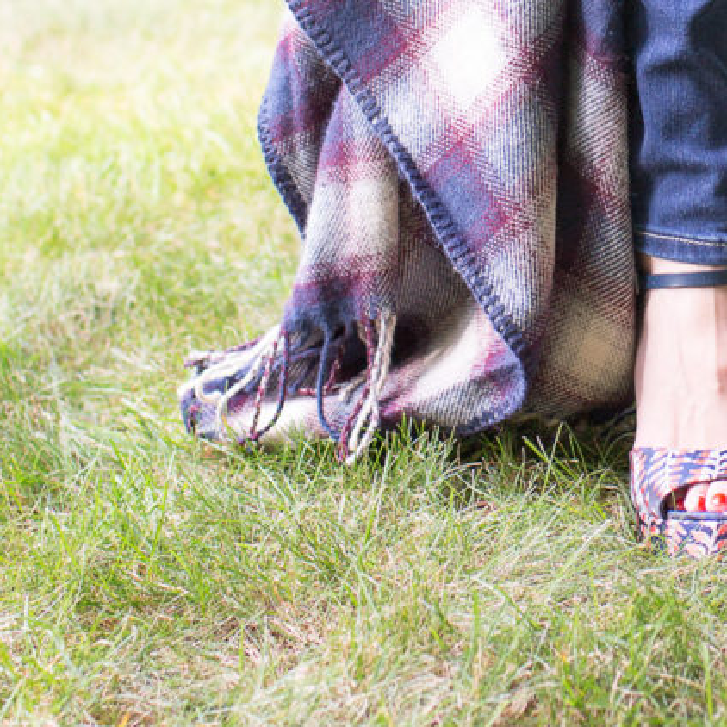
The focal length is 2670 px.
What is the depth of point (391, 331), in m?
1.774
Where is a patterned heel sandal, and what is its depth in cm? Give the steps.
Location: (708, 467)
Endpoints: (703, 271), (712, 555)
Size in the image = sqrt((712 - 703)^2 + (555 - 271)^2) = 284 px
Real size ≈ 17.5 cm
Distance from the camera = focal length * real size / size in the image = 2670 * 17.5 / 284 = 164.5 cm
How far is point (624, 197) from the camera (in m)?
1.752
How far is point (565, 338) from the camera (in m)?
1.752
